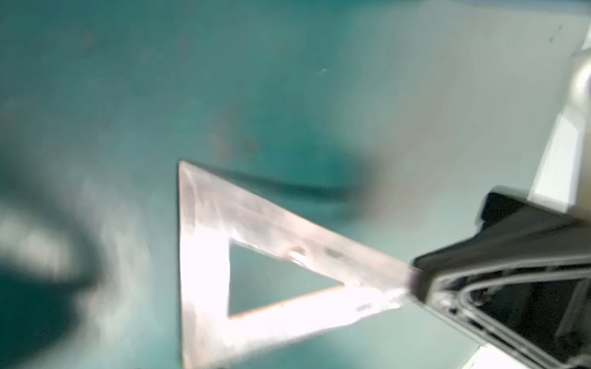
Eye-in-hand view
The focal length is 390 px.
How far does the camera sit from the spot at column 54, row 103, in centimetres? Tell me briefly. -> In this image, the depth of the spot at column 54, row 103 is roughly 7.2 cm.
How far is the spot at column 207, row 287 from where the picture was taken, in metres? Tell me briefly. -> Looking through the camera, the spot at column 207, row 287 is about 0.130 m away.
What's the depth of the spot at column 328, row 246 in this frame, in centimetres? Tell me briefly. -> The z-distance from the camera to the spot at column 328, row 246 is 19.0 cm.
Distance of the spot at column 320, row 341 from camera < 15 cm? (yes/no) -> no
